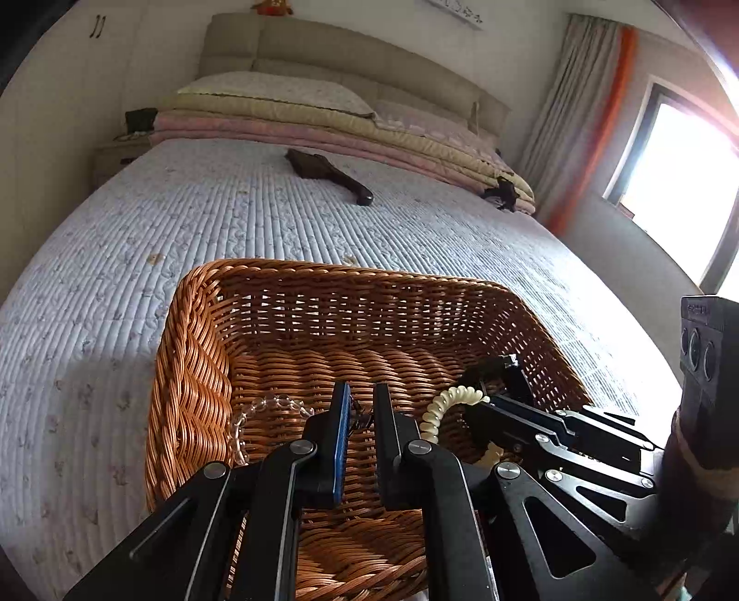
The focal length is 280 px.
How far does pixel (262, 194) lie from the point of view of this shot?
Approx. 41.3 cm.
What's the distance to pixel (342, 456) from the camera position?
Approx. 7.9 cm.
Please compute the straight-line distance between pixel (517, 451) and pixel (414, 530).
Approx. 6.7 cm.
Along the viewing direction, how far away is pixel (517, 451)?
Approx. 11.9 cm.
